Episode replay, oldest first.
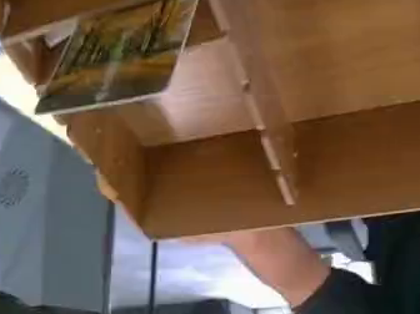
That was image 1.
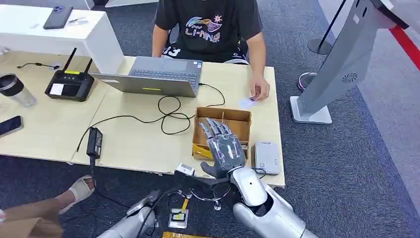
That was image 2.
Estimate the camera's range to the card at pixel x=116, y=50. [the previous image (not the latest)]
21.3cm
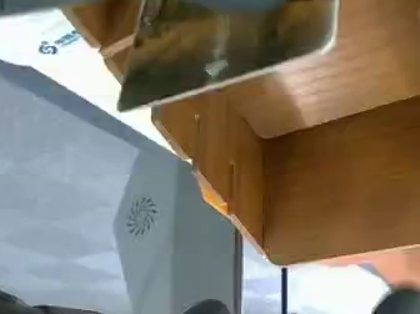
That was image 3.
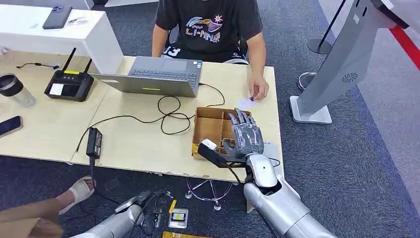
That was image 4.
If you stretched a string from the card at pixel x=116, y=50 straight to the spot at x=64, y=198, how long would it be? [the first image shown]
109.7cm
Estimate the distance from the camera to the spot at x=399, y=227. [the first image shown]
93.9cm
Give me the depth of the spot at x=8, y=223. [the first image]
122.6cm
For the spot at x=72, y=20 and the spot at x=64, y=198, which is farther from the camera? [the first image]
The spot at x=64, y=198
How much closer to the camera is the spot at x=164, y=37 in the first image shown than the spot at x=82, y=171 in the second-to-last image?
202.7cm
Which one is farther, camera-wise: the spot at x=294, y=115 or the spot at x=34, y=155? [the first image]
The spot at x=34, y=155
